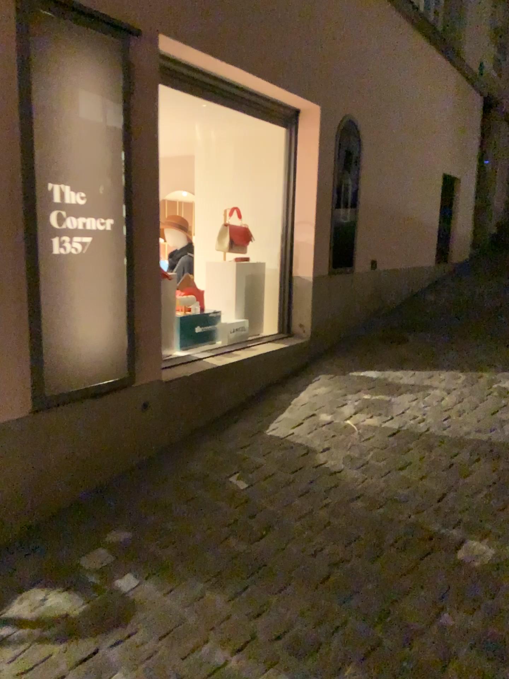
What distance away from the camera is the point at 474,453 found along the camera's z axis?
2447mm

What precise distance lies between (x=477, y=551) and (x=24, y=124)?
204cm

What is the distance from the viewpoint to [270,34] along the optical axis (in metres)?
3.00

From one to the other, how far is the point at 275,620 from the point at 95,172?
5.43 feet

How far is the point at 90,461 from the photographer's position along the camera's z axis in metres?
2.28

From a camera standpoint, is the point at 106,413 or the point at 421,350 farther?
the point at 421,350

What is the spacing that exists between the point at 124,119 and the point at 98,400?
113 cm

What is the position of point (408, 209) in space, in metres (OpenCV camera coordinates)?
(1.37, -1.08, 4.95)

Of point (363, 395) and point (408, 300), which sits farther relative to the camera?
point (408, 300)

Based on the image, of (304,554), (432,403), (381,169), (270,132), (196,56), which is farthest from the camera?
(381,169)

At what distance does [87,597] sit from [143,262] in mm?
1298

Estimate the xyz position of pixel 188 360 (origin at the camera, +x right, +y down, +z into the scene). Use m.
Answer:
(-0.34, 0.15, 2.92)

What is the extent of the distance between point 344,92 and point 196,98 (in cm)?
129

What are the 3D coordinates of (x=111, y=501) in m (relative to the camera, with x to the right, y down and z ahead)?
(-0.56, 0.67, 2.20)

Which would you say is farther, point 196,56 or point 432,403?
point 432,403

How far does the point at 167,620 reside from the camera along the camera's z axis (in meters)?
1.60

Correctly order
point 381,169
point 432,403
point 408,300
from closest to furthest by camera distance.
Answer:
point 432,403, point 381,169, point 408,300

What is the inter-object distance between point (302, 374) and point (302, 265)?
28.7 inches

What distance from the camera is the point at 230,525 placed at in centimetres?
203

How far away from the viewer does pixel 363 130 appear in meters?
4.17

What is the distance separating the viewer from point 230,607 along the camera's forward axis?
1.64 m

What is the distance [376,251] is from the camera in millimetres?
4551

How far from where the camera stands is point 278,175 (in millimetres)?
3764
